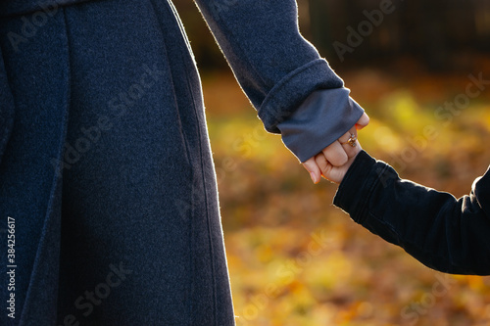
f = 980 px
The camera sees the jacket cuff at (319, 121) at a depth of 1.52 m.
